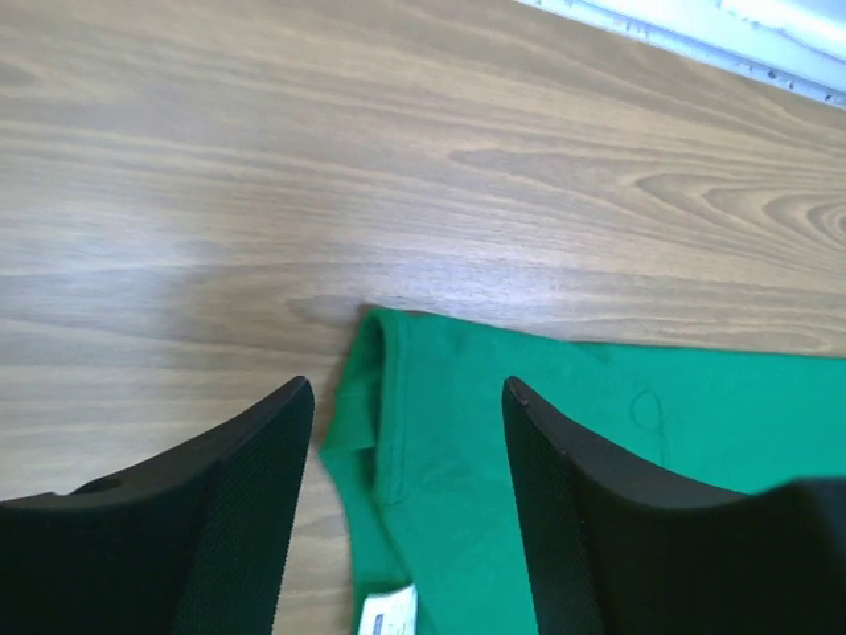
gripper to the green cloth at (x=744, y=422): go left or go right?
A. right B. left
A.

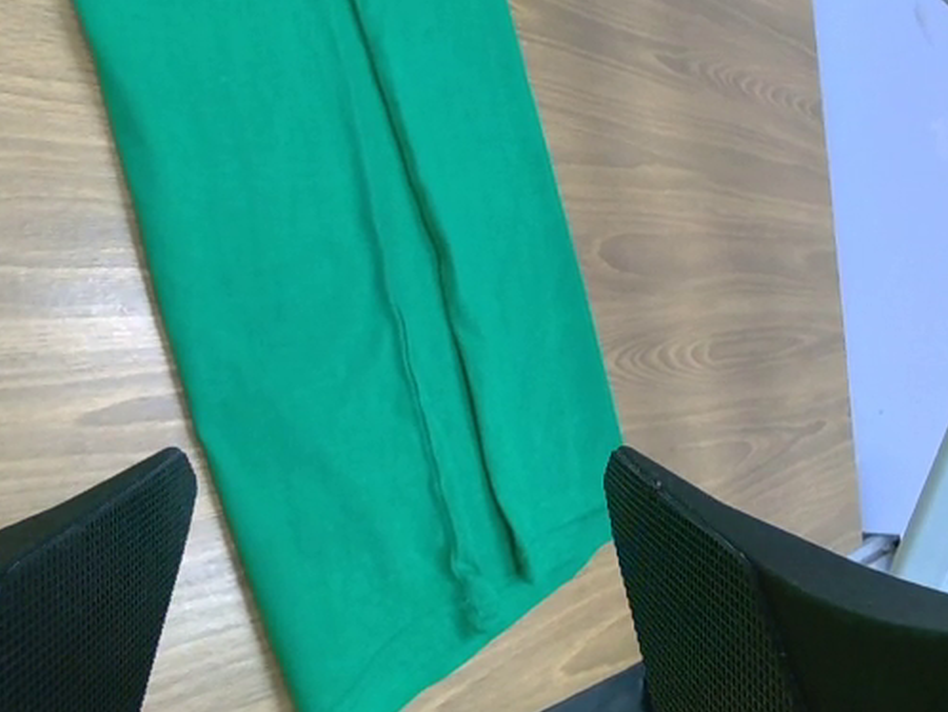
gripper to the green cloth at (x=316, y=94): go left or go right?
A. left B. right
A.

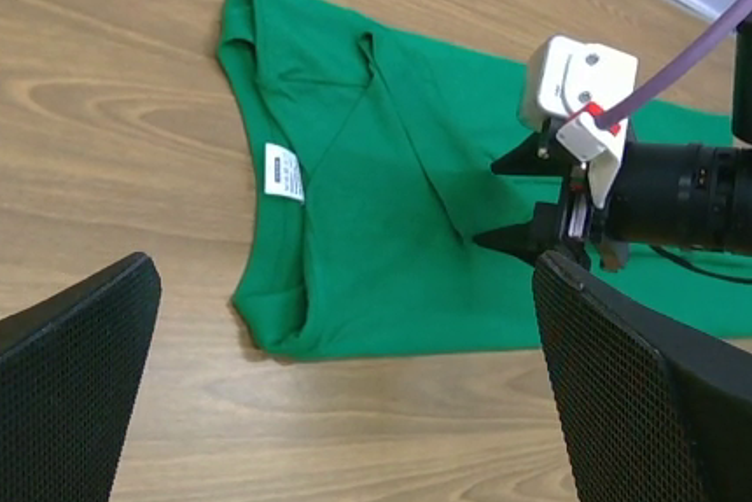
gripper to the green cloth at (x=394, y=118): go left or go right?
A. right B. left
A.

